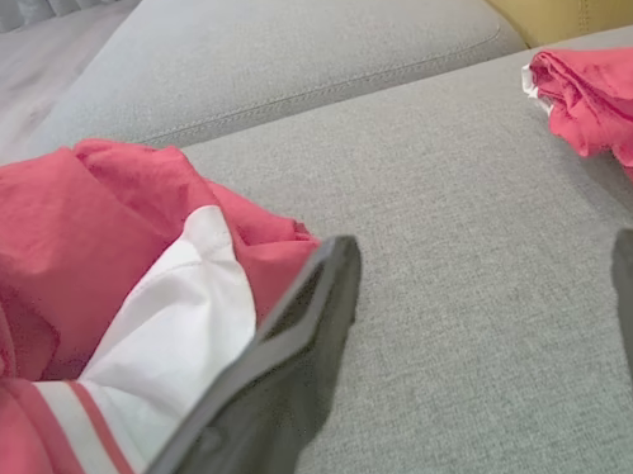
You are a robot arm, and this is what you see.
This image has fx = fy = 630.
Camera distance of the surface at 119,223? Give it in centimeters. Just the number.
27.2
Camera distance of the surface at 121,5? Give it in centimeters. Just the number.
342.3
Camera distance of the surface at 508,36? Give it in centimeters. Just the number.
65.3
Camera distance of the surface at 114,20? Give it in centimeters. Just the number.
308.9
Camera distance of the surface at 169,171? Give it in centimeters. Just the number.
27.7
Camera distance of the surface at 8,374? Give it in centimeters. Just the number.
22.0
